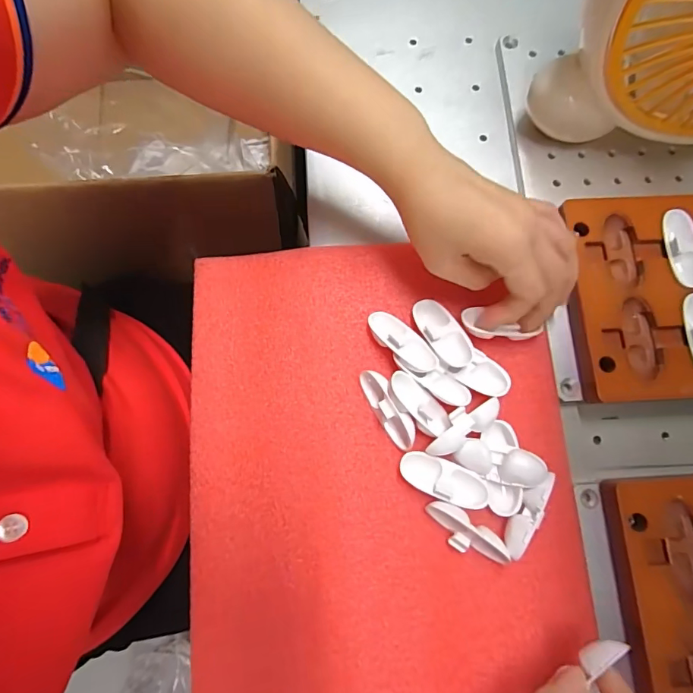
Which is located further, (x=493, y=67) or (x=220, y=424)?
(x=493, y=67)

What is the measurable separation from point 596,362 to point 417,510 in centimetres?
15.8

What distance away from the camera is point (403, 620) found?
28.6 centimetres

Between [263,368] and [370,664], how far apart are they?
201mm

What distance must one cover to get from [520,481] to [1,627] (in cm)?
27.8

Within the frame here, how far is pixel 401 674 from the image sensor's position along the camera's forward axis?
0.919ft

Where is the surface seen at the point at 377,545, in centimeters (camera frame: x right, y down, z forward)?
(2.0, 13.0, 29.5)

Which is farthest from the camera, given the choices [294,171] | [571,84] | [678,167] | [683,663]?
[294,171]

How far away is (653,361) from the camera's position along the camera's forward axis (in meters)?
0.31

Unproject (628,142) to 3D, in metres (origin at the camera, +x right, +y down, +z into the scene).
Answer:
(0.229, -0.166, 0.361)

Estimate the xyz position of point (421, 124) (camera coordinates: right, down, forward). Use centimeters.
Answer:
(4.4, -13.1, 25.9)

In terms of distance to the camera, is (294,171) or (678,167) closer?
(678,167)

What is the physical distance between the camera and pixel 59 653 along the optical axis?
0.21 m

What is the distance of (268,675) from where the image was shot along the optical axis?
0.28m

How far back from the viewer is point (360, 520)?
0.30 meters

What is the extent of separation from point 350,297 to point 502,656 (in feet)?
0.83

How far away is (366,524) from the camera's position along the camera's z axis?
11.68 inches

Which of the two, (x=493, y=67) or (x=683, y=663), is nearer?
(x=683, y=663)

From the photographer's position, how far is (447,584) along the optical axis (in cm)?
29.1

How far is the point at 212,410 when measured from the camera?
319mm

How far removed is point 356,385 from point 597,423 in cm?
17.6

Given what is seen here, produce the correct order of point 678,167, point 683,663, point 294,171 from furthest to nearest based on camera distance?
point 294,171 > point 678,167 > point 683,663

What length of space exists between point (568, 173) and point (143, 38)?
1.033ft
